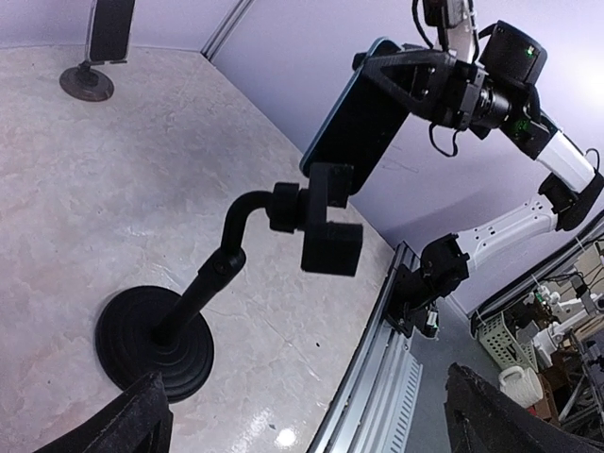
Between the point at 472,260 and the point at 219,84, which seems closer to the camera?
the point at 472,260

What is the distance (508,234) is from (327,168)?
45.6cm

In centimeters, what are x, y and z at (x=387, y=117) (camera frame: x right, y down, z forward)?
(7.6, -9.9, 28.4)

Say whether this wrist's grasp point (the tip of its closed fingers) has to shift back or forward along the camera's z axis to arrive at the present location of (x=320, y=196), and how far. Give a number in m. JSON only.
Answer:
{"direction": "forward", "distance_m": 0.062}

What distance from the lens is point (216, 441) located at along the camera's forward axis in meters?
0.24

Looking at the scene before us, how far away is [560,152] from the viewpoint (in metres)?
0.35

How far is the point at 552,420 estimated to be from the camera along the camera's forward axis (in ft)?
6.43

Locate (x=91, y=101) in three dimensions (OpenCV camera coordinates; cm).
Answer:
(-31.2, -18.5, 39.8)

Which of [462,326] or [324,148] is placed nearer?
[324,148]

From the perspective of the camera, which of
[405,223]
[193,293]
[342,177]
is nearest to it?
[342,177]

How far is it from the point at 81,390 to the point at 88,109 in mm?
375

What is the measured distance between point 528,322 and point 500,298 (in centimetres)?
18.0

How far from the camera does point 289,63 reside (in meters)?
0.76

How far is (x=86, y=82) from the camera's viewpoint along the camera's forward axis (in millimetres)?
397

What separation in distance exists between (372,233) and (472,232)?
0.804 feet

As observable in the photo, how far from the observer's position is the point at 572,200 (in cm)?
44.7

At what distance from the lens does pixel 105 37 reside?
13.86 inches

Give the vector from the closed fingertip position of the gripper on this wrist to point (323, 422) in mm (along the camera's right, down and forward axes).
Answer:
(21, 167, 235)

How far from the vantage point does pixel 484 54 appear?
0.982ft

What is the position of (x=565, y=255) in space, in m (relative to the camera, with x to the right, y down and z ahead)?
(0.625, 0.066, 0.621)

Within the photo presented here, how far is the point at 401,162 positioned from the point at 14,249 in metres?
0.74

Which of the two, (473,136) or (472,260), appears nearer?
(472,260)

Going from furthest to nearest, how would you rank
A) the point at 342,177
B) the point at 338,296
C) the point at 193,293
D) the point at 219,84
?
the point at 219,84 → the point at 338,296 → the point at 193,293 → the point at 342,177

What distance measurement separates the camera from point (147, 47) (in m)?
0.64

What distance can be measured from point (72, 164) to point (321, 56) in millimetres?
614

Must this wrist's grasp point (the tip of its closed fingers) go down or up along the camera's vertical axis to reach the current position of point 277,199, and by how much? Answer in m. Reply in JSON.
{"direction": "up", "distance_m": 0.064}

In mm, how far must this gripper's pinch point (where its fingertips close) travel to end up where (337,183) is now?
124
